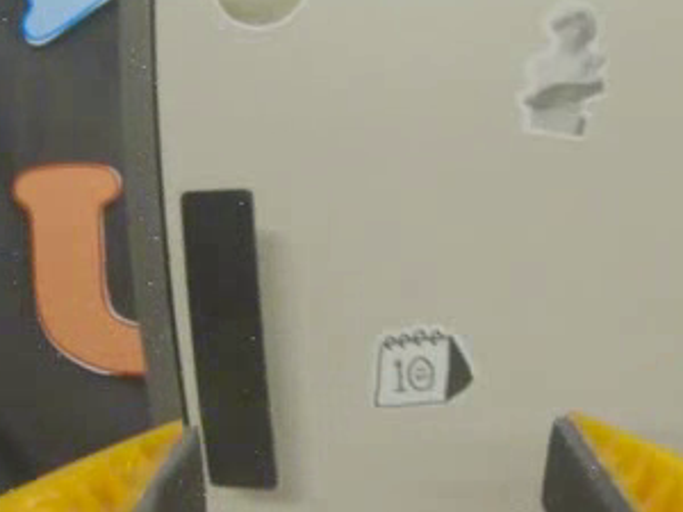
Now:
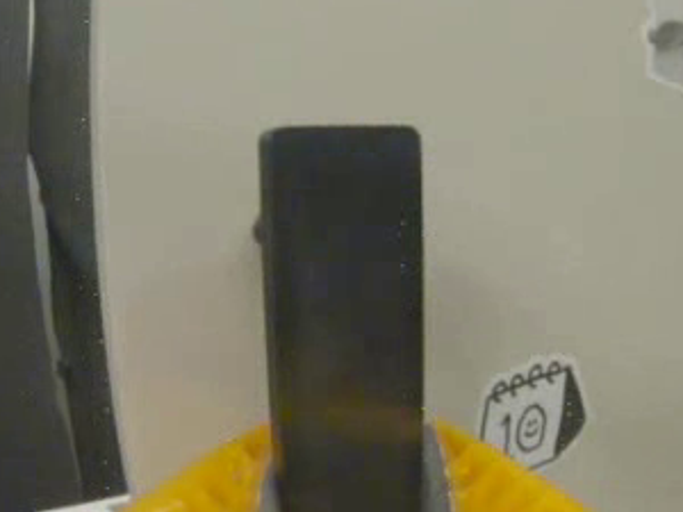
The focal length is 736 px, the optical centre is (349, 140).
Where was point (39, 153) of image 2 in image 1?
out of view
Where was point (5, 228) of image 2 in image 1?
out of view
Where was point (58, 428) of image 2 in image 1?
out of view
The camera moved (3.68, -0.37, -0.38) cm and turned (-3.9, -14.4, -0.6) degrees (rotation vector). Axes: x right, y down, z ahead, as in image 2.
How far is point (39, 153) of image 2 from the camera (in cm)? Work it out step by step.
Match in image 1: out of view, so can't triangulate
Depth by eye ~ 124.2 cm
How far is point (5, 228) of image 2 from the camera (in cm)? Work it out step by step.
Match in image 1: out of view, so can't triangulate
Depth by eye ~ 116.5 cm
